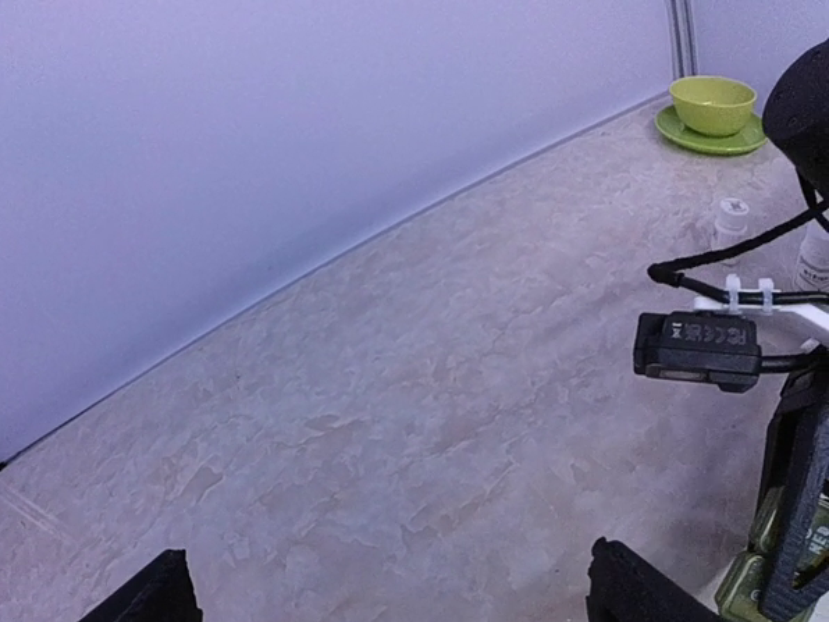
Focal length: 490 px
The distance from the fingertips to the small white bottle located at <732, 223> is 37.3 centimetres.
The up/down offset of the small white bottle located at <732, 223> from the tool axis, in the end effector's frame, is 2.8 centimetres up.
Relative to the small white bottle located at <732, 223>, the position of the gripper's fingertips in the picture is lower.
